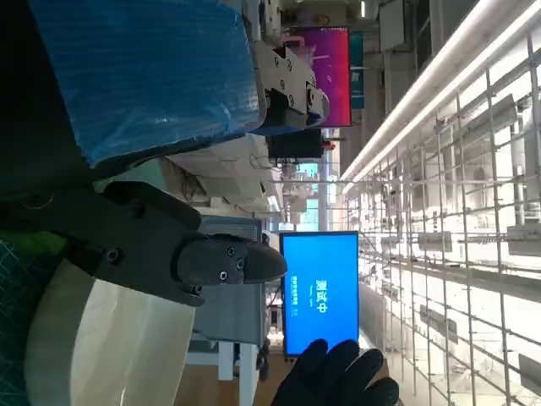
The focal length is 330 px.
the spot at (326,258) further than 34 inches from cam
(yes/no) Yes
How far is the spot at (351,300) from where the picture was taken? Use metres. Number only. 1.490
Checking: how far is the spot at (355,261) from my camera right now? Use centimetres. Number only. 149.7
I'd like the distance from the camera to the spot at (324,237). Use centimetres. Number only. 149.6
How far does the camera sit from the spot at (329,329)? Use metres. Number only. 1.481
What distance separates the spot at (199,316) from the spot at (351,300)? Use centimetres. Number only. 68.5
